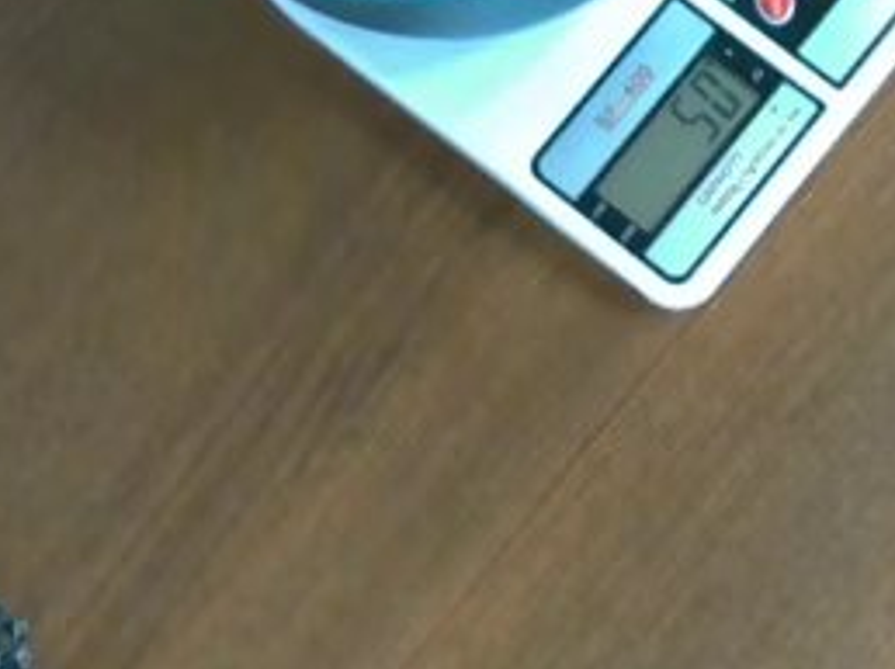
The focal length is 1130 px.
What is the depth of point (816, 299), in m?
0.33
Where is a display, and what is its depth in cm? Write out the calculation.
Location: (716, 102)
Endpoints: (622, 212), (737, 73)
Apparent size = sqrt((737 - 622)^2 + (212 - 73)^2) = 180 px
Actual size: about 5.2 cm
Depth = focal length * actual size / apparent size = 1130 * 5.2 / 180 = 32.6 cm
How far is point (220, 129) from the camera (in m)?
0.36
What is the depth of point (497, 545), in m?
0.32
